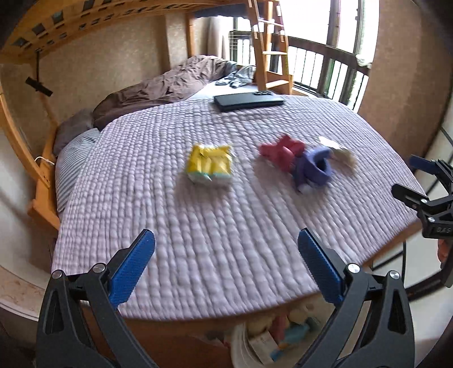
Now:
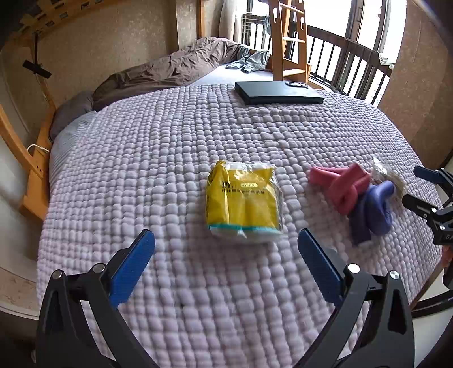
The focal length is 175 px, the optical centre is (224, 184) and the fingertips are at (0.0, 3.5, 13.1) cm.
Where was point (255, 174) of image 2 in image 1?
[219, 149]
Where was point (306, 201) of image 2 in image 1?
[257, 165]
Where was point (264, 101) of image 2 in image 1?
[234, 108]
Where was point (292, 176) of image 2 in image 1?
[248, 152]
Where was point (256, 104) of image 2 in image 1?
[227, 111]
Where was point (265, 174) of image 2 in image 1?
[225, 148]
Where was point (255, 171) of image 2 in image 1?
[219, 148]
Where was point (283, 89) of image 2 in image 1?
[251, 98]
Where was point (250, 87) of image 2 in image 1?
[225, 99]
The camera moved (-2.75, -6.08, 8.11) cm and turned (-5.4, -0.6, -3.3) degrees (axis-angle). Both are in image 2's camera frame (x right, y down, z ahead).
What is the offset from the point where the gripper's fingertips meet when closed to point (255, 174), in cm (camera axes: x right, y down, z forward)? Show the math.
In image 1: (219, 149)
Lens distortion: small
Corrected for the turn = (219, 149) rotated by (5.4, 0.6, 3.3) degrees = (223, 131)
Shift in y = 131 - 174 = -43 px
Pixels from centre = 131 - 184 = -53 px
Depth = (focal length × move down - pixels from centre × move ahead) / shift = (175 × (-6.08) - (-53) × 8.11) / (-43) = (-1064 - (-429.83)) / (-43) = -634.17 / (-43) = 14.7 cm
Right of the camera = (x - centre x) × depth / focal length = (255 - 224) × 14.7 / 175 = 2.6 cm
Down from the camera = (y - centre y) × depth / focal length = (174 - 184) × 14.7 / 175 = -0.8 cm
Offset = (right, down, depth) - fingertips = (2.6, -0.8, 14.7) - (0.0, 3.5, 13.1) = (2.6, -4.3, 1.6) cm
Would closing now pinch that exact spot? no
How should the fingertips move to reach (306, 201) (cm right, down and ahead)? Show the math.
In image 1: (257, 165)
Lens distortion: small
Corrected for the turn = (257, 165) rotated by (5.4, 0.6, 3.3) degrees = (261, 150)
Shift in y = 150 - 201 = -51 px
Pixels from centre = 150 - 184 = -34 px
Depth = (focal length × move down - pixels from centre × move ahead) / shift = (175 × (-6.08) - (-34) × 8.11) / (-51) = (-1064 - (-275.74)) / (-51) = -788.26 / (-51) = 15.5 cm
Right of the camera ≈ 7.9 cm
Down from the camera ≈ 1.6 cm
Offset = (right, down, depth) - fingertips = (7.9, 1.6, 15.5) - (0.0, 3.5, 13.1) = (7.9, -1.9, 2.4) cm
Would closing now pinch that exact spot? no
